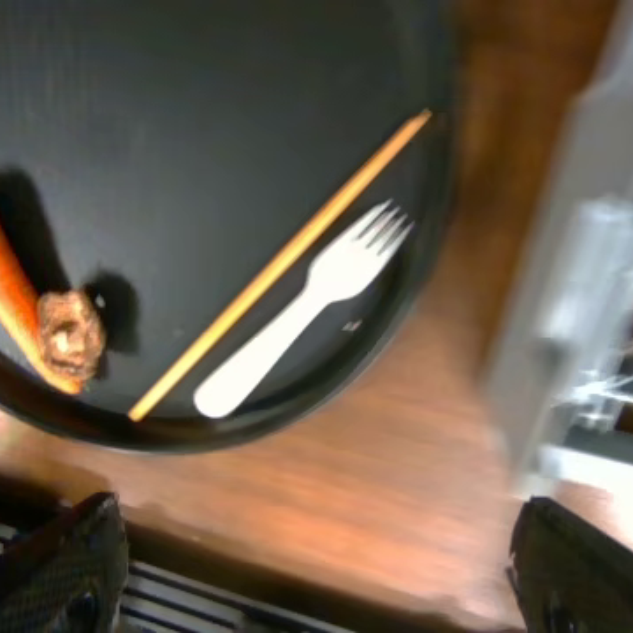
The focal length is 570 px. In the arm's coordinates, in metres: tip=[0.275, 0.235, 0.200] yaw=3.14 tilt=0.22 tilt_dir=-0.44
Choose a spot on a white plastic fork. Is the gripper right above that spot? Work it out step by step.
White plastic fork: at (354, 257)
Spot straight below the gripper: (402, 258)
Gap right in the picture: about -0.023 m
Gap up in the picture: about -0.002 m
Picture right, in the arm's axes = (cos(yaw), sin(yaw)) = (cos(3.14), sin(3.14)) = (-1.000, 0.002)
Picture up, in the arm's axes = (-sin(yaw), cos(yaw)) = (-0.002, -1.000)
Move = gap right * picture right + gap up * picture up = -0.023 * (-1.000, 0.002) + (-0.002) * (-0.002, -1.000) = (0.023, 0.002) m
Target = tip + move = (0.275, 0.235) + (0.023, 0.002) = (0.298, 0.237) m
Distance to move = sqrt(0.023^2 + 0.002^2) = 0.023 m
Lined up (within 0.02 m)? 0.023 >= 0.02, so no
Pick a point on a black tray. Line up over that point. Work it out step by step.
Black tray: at (155, 125)
Spot straight below the gripper: (402, 258)
Gap right in the picture: about -0.127 m
Gap up in the picture: about 0.059 m
Picture right, in the arm's axes = (cos(yaw), sin(yaw)) = (cos(3.14), sin(3.14)) = (-1.000, 0.002)
Picture up, in the arm's axes = (-sin(yaw), cos(yaw)) = (-0.002, -1.000)
Move = gap right * picture right + gap up * picture up = -0.127 * (-1.000, 0.002) + 0.059 * (-0.002, -1.000) = (0.127, -0.059) m
Target = tip + move = (0.275, 0.235) + (0.127, -0.059) = (0.402, 0.176) m
Distance to move = sqrt(0.127^2 + (-0.059)^2) = 0.140 m
Lined up before moving (within 0.02 m)? 0.140 >= 0.02, so no
